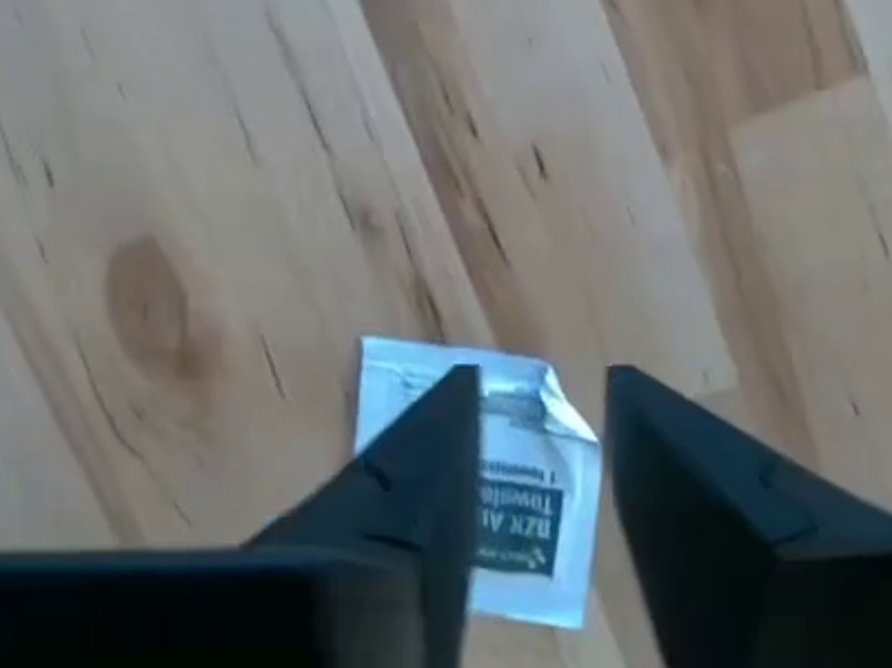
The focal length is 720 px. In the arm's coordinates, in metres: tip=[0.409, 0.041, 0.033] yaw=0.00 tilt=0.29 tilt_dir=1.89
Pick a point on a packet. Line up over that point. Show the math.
Packet: at (502, 496)
Going straight down, the gripper lands at: (553, 349)
Gap right in the image ≈ -0.010 m
Gap up in the image ≈ -0.031 m
Image right, in the arm's axes = (cos(yaw), sin(yaw)) = (cos(0.00), sin(0.00)) = (1.000, 0.000)
Image up, in the arm's axes = (-sin(yaw), cos(yaw)) = (0.000, 1.000)
Move = gap right * image right + gap up * image up = -0.010 * (1.000, 0.000) + (-0.031) * (0.000, 1.000) = (-0.010, -0.031) m
New position = tip + move = (0.409, 0.041) + (-0.010, -0.031) = (0.399, 0.010) m
Distance to move = sqrt((-0.010)^2 + (-0.031)^2) = 0.033 m
Lined up to begin with (within 0.02 m)? 0.033 >= 0.02, so no
